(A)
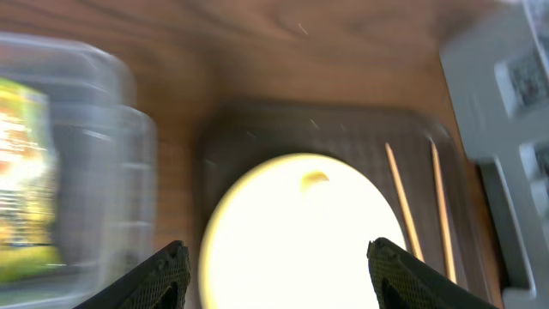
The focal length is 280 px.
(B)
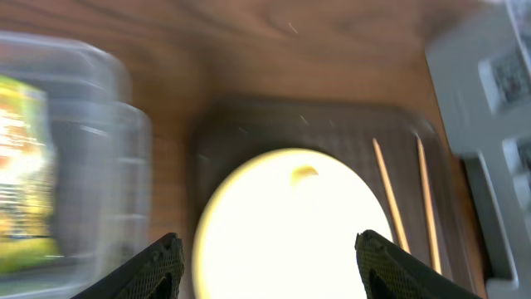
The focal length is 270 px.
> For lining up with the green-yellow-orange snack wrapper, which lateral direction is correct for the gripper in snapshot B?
Left.
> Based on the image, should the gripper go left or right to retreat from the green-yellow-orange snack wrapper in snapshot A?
Right.
